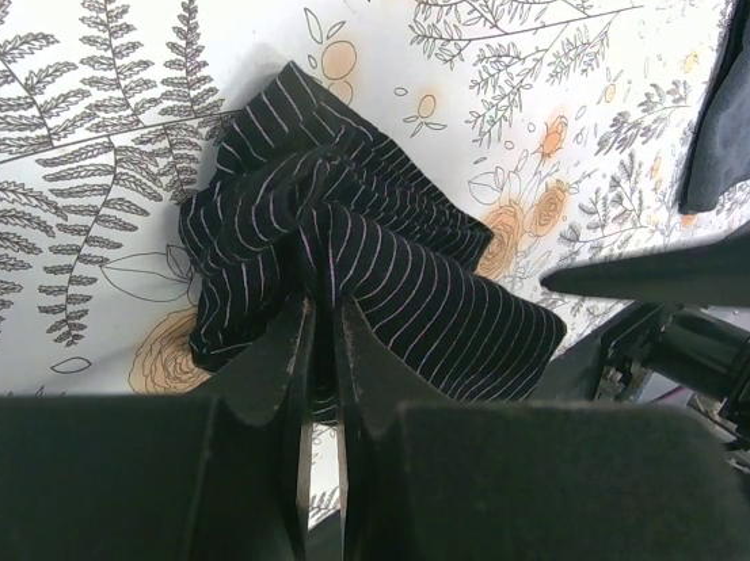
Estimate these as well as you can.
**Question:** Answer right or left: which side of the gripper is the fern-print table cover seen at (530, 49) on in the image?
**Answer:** right

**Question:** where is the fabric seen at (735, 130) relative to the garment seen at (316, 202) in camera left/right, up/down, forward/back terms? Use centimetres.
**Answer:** right: 28.1 centimeters; up: 6.5 centimeters; forward: 22.2 centimeters

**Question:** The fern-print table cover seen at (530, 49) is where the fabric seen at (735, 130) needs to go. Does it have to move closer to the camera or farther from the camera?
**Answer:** closer

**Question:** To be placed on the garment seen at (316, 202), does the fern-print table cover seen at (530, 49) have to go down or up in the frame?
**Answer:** down

